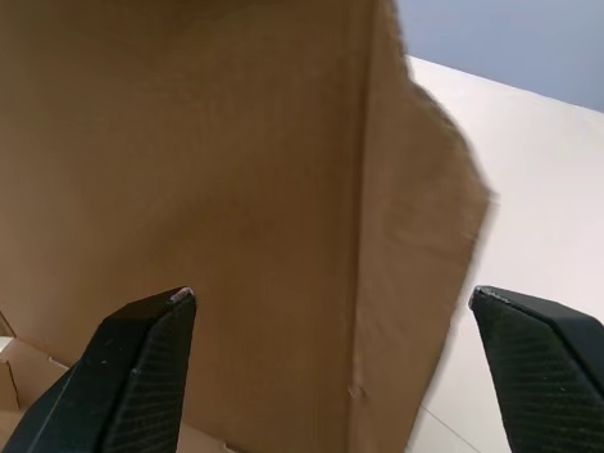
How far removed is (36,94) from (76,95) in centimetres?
1.6

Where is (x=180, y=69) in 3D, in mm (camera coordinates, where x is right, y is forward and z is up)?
(-26, 107, 33)

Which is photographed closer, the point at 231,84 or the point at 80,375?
the point at 80,375

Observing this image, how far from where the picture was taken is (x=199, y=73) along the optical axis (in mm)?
106

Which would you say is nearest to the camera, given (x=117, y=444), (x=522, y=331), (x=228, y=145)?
(x=117, y=444)

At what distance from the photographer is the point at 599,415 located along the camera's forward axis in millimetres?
62

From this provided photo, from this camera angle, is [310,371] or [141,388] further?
[310,371]

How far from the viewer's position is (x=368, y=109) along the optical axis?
0.313ft

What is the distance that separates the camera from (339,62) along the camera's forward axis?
0.093m

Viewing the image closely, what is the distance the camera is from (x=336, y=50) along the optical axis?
92 millimetres

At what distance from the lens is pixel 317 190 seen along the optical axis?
11.2 cm

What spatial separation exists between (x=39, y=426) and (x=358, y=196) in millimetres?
73

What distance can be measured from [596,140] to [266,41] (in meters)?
0.484

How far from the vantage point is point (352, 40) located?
0.294 ft

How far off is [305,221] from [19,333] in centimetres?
22.3

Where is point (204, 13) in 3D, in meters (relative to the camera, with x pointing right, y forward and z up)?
(-0.019, 0.098, 0.040)

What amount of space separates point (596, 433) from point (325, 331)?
0.271ft

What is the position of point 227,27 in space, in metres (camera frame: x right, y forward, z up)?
(-0.014, 0.098, 0.038)

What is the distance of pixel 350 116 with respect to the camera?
3.88 inches

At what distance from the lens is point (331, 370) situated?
147 millimetres

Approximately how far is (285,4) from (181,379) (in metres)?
0.069

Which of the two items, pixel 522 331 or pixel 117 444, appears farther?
pixel 522 331

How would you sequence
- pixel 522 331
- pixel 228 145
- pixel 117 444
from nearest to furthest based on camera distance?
pixel 117 444
pixel 522 331
pixel 228 145
